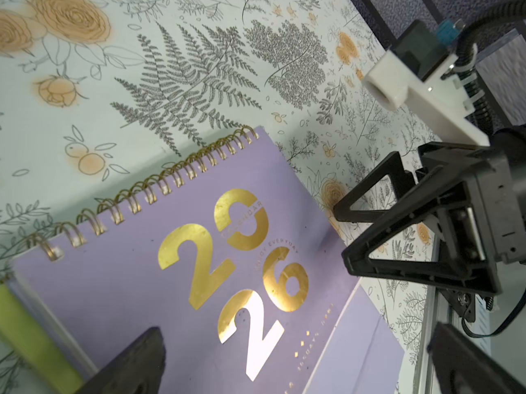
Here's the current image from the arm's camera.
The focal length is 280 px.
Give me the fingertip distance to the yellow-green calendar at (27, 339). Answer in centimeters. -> 10.3 cm
